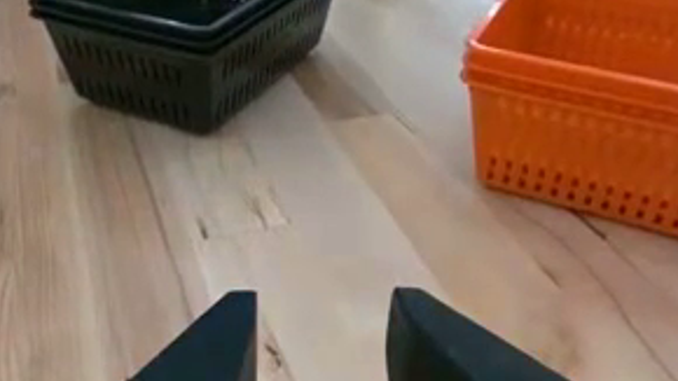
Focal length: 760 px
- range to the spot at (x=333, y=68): 0.45m
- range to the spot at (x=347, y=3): 0.53m
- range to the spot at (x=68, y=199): 0.33m
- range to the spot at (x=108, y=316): 0.27m
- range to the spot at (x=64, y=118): 0.39m
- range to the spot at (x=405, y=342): 0.09m
